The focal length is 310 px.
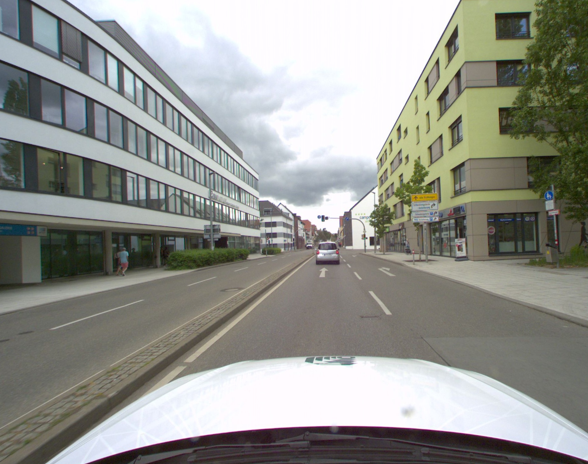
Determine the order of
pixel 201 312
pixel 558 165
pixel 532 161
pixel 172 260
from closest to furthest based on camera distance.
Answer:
pixel 201 312, pixel 558 165, pixel 532 161, pixel 172 260

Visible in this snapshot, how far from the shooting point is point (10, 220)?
13.7 meters

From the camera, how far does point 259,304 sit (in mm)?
7824

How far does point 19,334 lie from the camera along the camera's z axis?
6.51 metres

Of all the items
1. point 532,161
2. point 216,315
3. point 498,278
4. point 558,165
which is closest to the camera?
point 216,315

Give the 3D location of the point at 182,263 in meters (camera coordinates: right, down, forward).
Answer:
(-7.71, 2.26, 22.56)

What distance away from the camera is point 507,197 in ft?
56.0

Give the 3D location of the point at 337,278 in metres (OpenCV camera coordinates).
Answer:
(1.95, 2.02, 13.23)

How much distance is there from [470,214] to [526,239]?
268 inches

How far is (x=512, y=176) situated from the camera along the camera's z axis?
17.1m

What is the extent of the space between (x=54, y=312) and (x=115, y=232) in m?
15.9

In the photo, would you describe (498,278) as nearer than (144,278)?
Yes

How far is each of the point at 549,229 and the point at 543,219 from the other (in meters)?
4.14

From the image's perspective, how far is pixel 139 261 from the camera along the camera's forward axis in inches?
1278

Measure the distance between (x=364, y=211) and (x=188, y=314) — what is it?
240 feet

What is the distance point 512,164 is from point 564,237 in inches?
206

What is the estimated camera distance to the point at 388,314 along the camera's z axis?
6.24 metres

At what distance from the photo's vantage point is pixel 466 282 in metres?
10.1

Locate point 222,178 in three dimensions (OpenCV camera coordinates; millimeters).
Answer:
(-9009, -6862, 41398)

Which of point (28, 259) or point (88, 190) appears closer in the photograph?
point (28, 259)

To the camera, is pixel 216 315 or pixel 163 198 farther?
pixel 163 198

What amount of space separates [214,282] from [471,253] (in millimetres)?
14660

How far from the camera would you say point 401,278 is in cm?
1266
